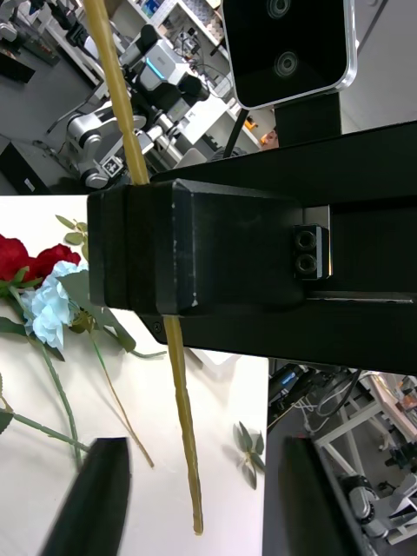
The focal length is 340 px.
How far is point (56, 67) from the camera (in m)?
4.604
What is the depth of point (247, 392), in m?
0.837
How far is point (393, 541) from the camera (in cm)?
206.2
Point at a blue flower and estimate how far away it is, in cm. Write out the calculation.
Pixel: (51, 306)
Edges: (37, 337), (64, 261)
Apparent size = √((64 − 37)² + (337 − 261)²) = 81 px
Physical size ≈ 10.6 cm
Depth = focal length × physical size ÷ apparent size = 340 × 10.6 ÷ 81 = 44.5 cm
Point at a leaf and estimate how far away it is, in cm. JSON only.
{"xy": [61, 219], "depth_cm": 71.1}
